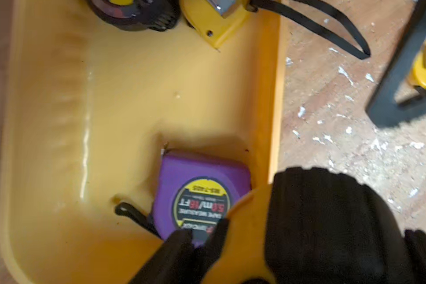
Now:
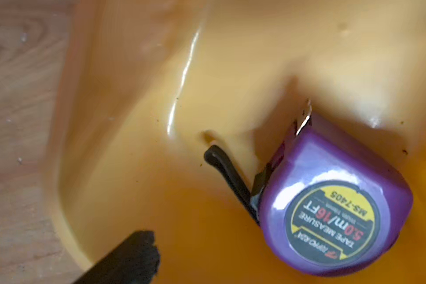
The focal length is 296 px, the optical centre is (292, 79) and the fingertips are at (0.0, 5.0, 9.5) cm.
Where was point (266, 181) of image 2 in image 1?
[155, 203]
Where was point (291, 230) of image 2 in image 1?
[178, 224]
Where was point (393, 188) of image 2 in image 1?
[231, 169]
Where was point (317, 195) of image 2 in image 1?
[185, 192]
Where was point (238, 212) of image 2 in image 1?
[149, 239]
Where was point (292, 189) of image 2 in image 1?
[169, 197]
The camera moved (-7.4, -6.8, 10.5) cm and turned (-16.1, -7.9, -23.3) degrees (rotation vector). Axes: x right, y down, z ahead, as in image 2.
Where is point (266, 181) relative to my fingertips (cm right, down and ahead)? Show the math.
Match in image 1: (155, 203)
Lens distortion: small
Without the rotation = (155, 203) rotated by (16.1, 7.9, 23.3) degrees = (189, 63)
Parallax in y = 63 - 181 = -118 px
Pixels from centre = 63 - 79 = -16 px
Depth = (focal length * move down - pixels from centre * move ahead) / parallax = (296 * (-6.8) - (-16) * 10.5) / (-118) = (-2012.8 - (-168)) / (-118) = -1844.8 / (-118) = 15.6 cm
Right of the camera ≈ -1.4 cm
Down from the camera ≈ 5.0 cm
Offset = (right, down, depth) - fingertips = (-1.4, 5.0, 15.6) - (0.0, 5.0, 9.5) = (-1.4, 0.0, 6.1) cm
Would the fingertips close on that exact spot? no
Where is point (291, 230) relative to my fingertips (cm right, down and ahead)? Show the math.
Match in image 1: (178, 224)
Lens distortion: small
Without the rotation = (178, 224) rotated by (16.1, 7.9, 23.3) degrees = (202, 88)
Parallax in y = 88 - 230 = -142 px
Pixels from centre = 88 - 79 = 9 px
Depth = (focal length * move down - pixels from centre * move ahead) / parallax = (296 * (-6.8) - 9 * 10.5) / (-142) = (-2012.8 - 94.5) / (-142) = -2107.3 / (-142) = 14.8 cm
Right of the camera ≈ -0.1 cm
Down from the camera ≈ 7.1 cm
Offset = (right, down, depth) - fingertips = (-0.1, 7.1, 14.8) - (0.0, 5.0, 9.5) = (-0.1, 2.1, 5.3) cm
Would the fingertips close on that exact spot? no
